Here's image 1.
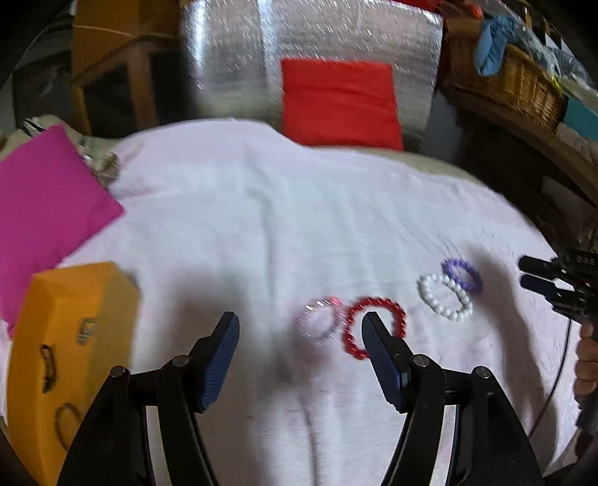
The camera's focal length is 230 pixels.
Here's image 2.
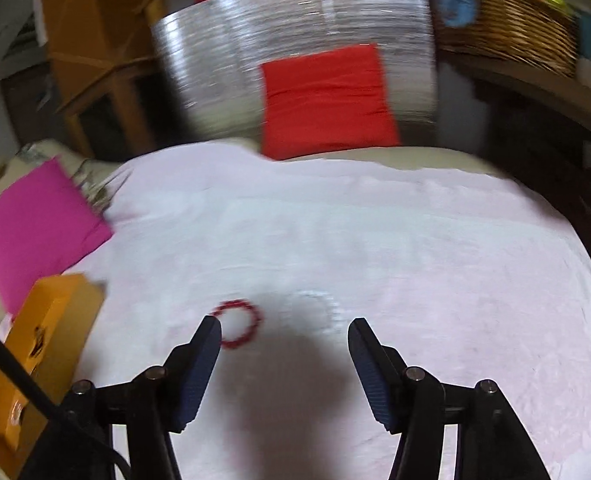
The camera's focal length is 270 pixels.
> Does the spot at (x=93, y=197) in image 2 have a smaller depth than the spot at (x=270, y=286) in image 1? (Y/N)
N.
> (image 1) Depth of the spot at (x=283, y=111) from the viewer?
Around 63.6 cm.
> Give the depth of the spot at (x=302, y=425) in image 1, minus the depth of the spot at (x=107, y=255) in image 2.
-32.4 cm.
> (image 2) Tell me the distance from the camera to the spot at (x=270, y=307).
Around 29.1 cm.
